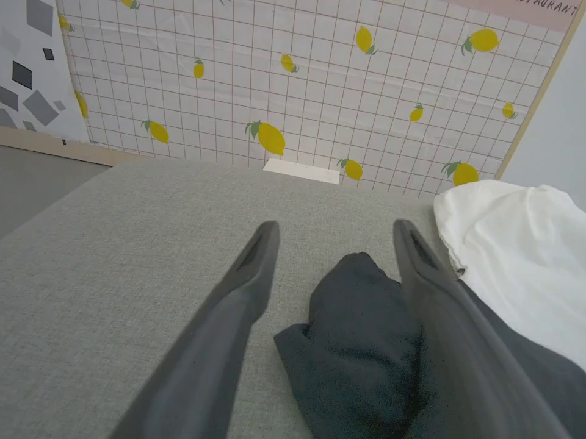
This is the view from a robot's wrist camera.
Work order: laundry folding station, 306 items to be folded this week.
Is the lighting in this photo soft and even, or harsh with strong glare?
Soft and even
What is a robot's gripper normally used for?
Grasping and holding objects
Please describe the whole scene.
Two blurry gripper fingers reach over a grey surface where a crumpled dark cloth lies. A white cloth sits to the right. Behind the surface is a white panel with a grid and yellow lemons printed on it.
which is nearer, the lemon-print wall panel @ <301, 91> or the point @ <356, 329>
The point @ <356, 329>.
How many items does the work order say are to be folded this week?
The work order says 306 items are to be folded this week.
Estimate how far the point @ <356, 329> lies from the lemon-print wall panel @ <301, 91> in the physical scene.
About 725 millimeters.
